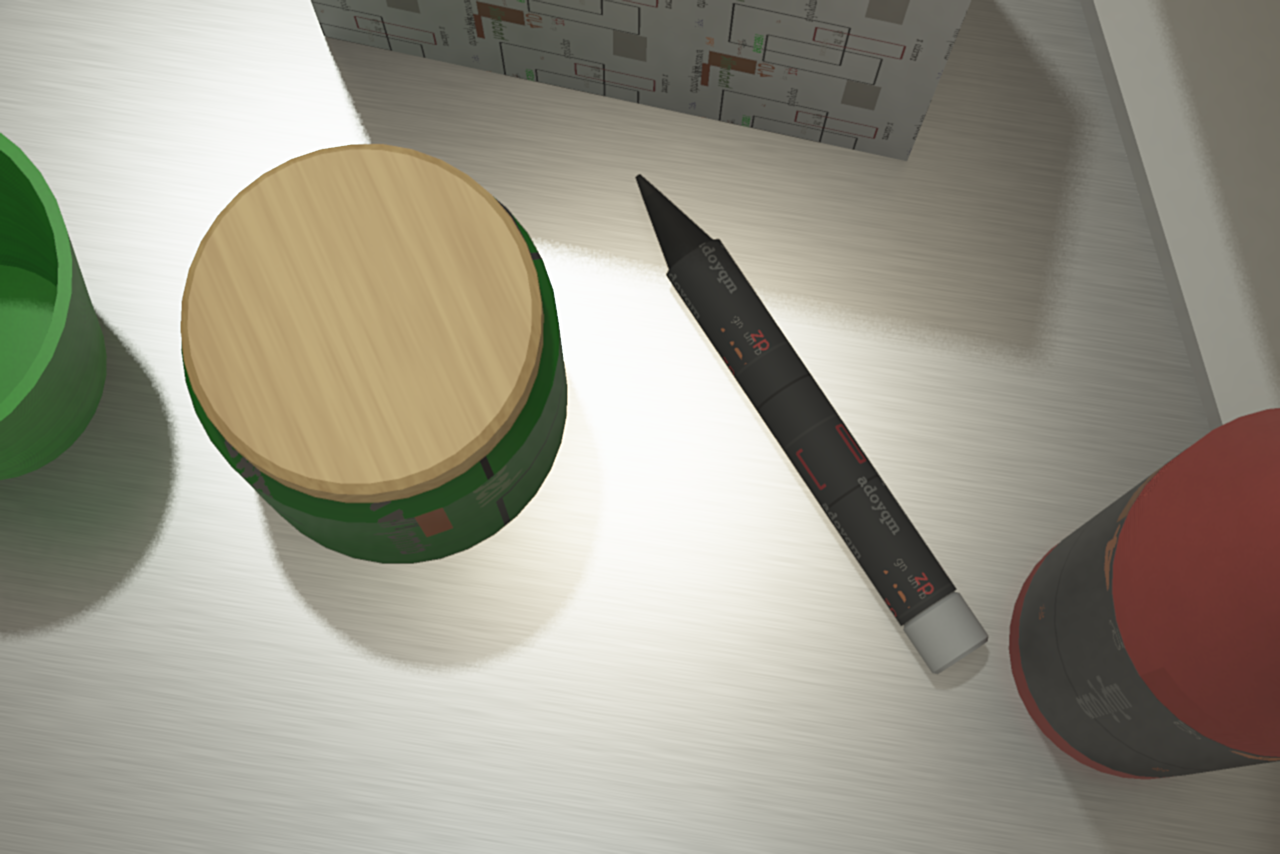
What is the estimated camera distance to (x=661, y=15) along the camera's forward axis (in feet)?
1.702

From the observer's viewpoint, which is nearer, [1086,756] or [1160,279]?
[1086,756]

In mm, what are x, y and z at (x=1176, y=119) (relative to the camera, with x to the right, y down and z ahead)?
(138, -79, 572)

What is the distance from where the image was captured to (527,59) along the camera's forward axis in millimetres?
568

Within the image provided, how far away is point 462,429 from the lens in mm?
470

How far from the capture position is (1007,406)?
569mm

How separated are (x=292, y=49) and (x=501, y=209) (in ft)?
0.436

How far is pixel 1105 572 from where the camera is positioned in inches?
17.52

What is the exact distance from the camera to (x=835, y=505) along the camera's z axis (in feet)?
1.803

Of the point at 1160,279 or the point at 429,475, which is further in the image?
the point at 1160,279

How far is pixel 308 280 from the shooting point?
47.6cm

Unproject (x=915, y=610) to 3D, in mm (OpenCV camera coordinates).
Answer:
(67, 45, 543)

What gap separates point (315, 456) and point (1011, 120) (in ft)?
0.719

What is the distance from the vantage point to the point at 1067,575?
489 millimetres

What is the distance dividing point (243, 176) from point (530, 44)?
0.085 metres

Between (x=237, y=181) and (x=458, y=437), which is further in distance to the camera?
(x=237, y=181)

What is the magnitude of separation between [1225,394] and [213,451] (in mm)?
255
